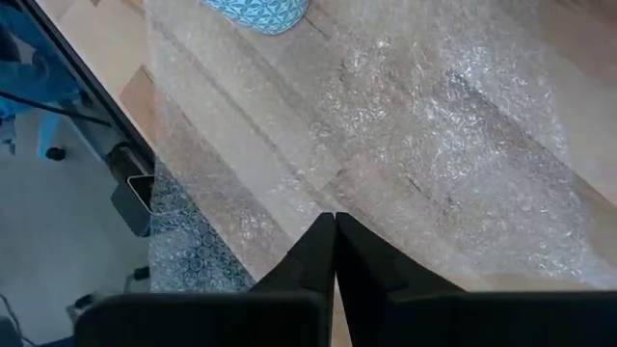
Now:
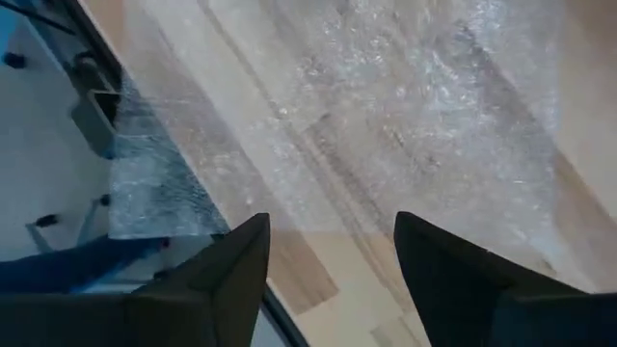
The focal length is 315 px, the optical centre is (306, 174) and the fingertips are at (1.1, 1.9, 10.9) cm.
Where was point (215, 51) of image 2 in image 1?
[234, 127]
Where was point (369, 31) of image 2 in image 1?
[370, 91]
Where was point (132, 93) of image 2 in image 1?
[164, 174]
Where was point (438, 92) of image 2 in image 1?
[444, 136]
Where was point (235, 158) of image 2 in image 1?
[261, 221]
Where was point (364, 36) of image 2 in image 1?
[366, 95]
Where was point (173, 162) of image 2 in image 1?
[204, 233]
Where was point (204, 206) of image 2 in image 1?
[237, 272]
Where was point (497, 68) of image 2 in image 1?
[496, 107]
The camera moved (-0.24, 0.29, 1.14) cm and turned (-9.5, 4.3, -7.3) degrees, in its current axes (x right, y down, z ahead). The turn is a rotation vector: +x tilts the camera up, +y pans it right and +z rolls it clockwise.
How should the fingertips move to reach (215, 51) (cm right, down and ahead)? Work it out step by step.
In image 1: (234, 127)
Lens distortion: small
Without the rotation = (234, 127) rotated by (9.5, -4.3, 7.3) degrees = (215, 59)
Disparity in y = 59 - 51 = 8 px, too small to triangulate
Depth by eye ≈ 24.6 cm
Right of the camera = (x - centre x) × depth / focal length = (215 - 306) × 24.6 / 315 = -7.1 cm
Down from the camera = (y - centre y) × depth / focal length = (51 - 174) × 24.6 / 315 = -9.6 cm
Offset = (right, down, depth) - fingertips = (-7.1, -9.6, 24.6) - (1.1, 1.9, 10.9) = (-8.2, -11.5, 13.7) cm
Is that point where the fingertips would close? no
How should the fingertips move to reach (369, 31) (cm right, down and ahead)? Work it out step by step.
In image 1: (370, 91)
Lens distortion: small, but the parallax is too slight for a reliable depth
Depth by eye ≈ 21.4 cm
Right of the camera = (x - centre x) × depth / focal length = (369 - 306) × 21.4 / 315 = 4.3 cm
Down from the camera = (y - centre y) × depth / focal length = (31 - 174) × 21.4 / 315 = -9.7 cm
Offset = (right, down, depth) - fingertips = (4.3, -9.7, 21.4) - (1.1, 1.9, 10.9) = (3.2, -11.6, 10.5) cm
Is that point where the fingertips would close? no
